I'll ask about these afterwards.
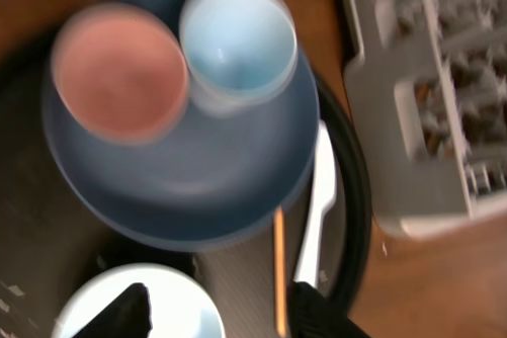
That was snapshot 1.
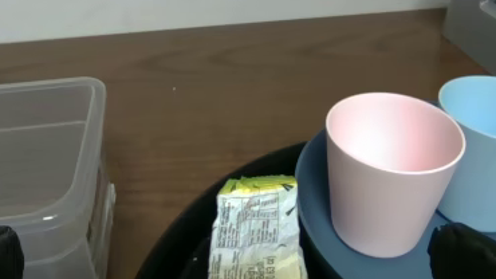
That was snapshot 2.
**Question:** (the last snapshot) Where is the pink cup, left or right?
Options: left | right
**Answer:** right

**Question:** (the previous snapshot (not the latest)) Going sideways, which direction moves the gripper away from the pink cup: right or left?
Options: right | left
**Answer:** right

